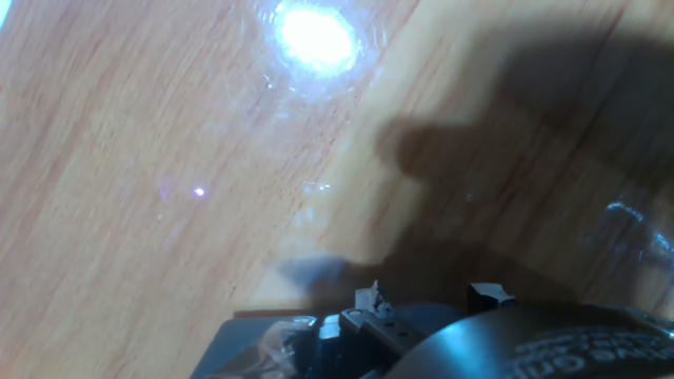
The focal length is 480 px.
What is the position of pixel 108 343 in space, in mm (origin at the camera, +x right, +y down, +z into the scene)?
(-126, 81, 257)

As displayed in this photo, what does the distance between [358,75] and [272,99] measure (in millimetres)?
43

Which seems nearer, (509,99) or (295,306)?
(509,99)

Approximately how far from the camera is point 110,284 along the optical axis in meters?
0.25

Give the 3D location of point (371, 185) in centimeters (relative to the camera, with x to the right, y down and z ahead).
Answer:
(1.4, -0.3, 23.8)

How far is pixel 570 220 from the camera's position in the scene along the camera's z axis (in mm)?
241

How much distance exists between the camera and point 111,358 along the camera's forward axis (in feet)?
0.85

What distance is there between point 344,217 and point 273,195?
1.49 inches

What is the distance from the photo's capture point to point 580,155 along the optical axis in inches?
9.22

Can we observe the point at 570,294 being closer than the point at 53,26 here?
No

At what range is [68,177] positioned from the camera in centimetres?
23.9

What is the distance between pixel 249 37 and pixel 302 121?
1.82 inches

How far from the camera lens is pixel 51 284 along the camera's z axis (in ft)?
0.82

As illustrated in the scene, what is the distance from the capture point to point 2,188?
24.0 cm

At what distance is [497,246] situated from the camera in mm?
244

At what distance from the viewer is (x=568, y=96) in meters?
0.23

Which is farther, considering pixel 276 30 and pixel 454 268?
pixel 454 268

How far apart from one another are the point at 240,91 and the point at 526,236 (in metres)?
0.16

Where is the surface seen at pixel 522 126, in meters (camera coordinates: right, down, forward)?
(0.087, -0.032, 0.232)

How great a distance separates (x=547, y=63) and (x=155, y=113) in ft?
0.62

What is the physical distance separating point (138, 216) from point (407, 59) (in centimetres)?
15.5
